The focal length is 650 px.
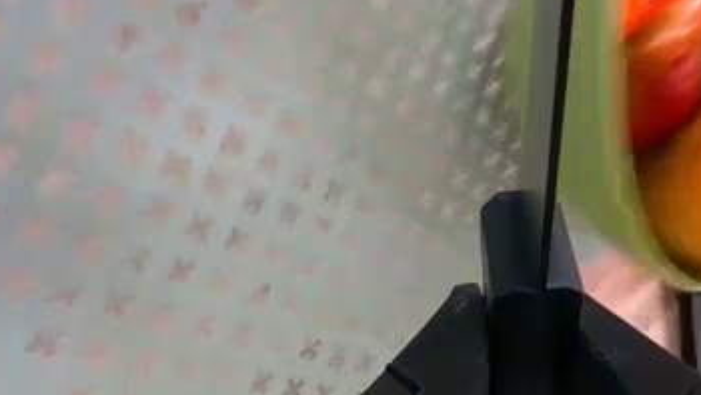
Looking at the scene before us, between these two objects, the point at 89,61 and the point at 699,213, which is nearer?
the point at 699,213

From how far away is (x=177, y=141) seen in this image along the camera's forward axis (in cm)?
31.8

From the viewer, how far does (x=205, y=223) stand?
332 mm

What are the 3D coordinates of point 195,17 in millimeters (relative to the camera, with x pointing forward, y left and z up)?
(314, 69, 82)

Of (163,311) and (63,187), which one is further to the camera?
(163,311)

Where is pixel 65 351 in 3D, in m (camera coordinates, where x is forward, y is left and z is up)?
(0.304, 0.122, -0.068)

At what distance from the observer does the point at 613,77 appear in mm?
149

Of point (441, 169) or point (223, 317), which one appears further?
point (441, 169)

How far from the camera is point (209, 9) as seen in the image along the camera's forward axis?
0.316 metres

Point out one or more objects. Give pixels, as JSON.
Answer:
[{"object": "thin dark blade", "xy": [561, 51]}]

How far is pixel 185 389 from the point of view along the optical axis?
1.113ft

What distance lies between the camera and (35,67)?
0.925 feet

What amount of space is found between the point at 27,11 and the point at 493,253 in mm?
248

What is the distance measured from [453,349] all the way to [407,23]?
327 mm

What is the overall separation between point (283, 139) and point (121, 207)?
8.5cm

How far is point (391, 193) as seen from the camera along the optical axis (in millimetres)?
395

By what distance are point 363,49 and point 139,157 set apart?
133 millimetres

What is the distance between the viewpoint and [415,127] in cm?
39.9
